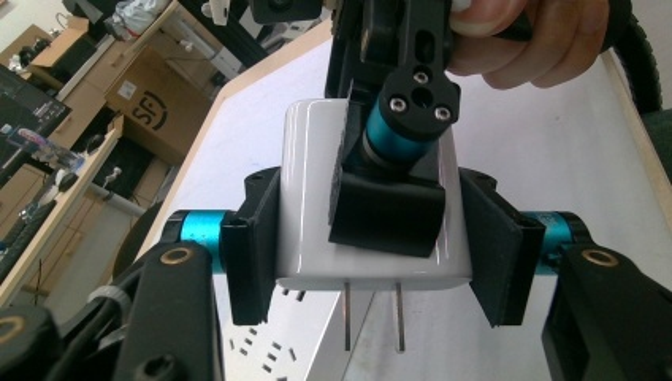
Operator: I'd like the distance from the camera to the surface at (260, 313). Answer in inches. Number only.
Robot: 3.2
Operator: Find the distance between the surface at (76, 88) and the camera. Answer in inches. Number only.
Robot: 88.4
Operator: Need depth of the surface at (598, 186) from the camera. Answer in inches. Number only.
Robot: 6.7
